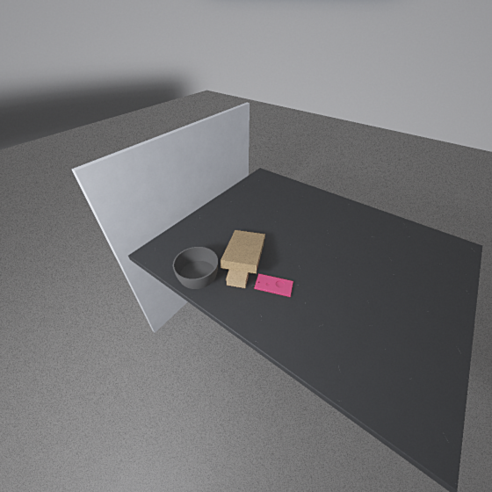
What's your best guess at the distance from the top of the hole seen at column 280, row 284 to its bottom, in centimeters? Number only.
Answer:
0.5
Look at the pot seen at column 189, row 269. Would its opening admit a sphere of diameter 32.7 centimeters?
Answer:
No
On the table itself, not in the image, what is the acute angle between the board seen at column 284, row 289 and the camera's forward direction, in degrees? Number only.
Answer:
75
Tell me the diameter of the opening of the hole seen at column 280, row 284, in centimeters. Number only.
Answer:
3.5
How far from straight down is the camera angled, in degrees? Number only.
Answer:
46
